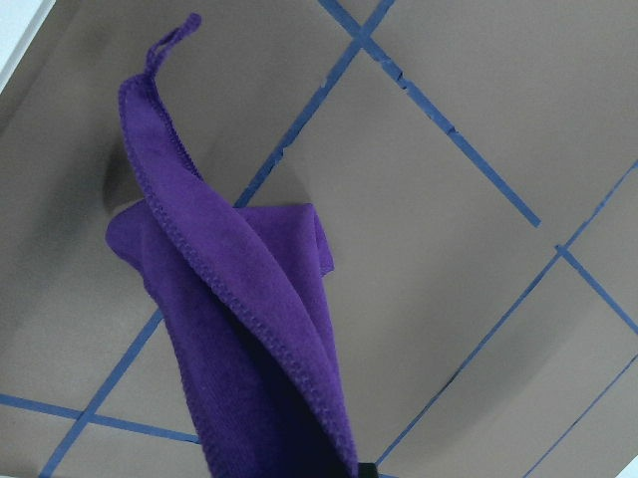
Q1. Tell me the distance between the camera and pixel (286, 364).
A1. 18.2 cm.

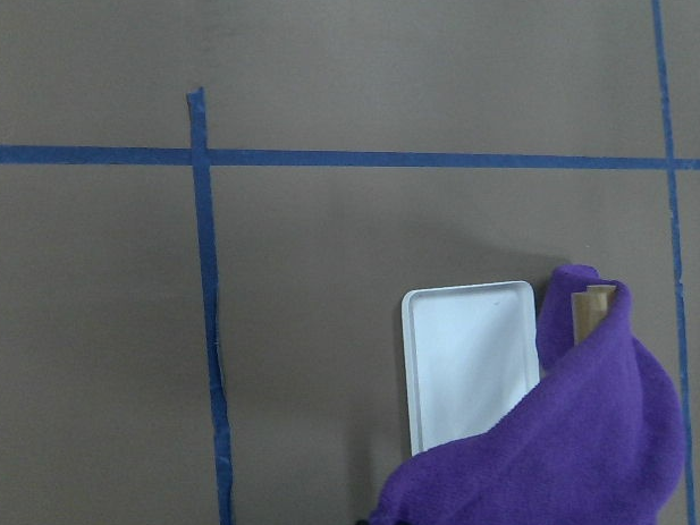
Q2. Tell me the distance between the camera and pixel (596, 118).
A2. 43.8 cm.

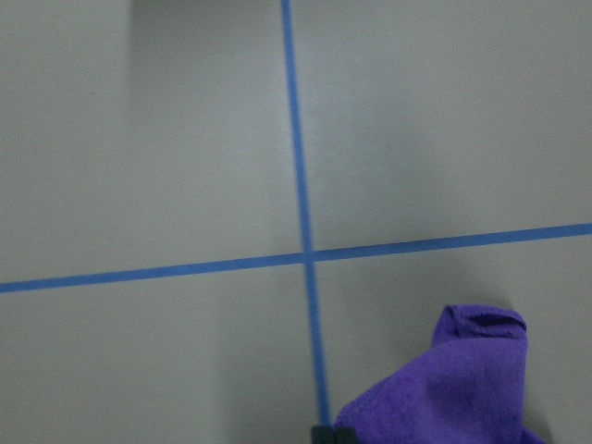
Q3. Tell me the distance between the camera and pixel (202, 413).
A3. 36.7 cm.

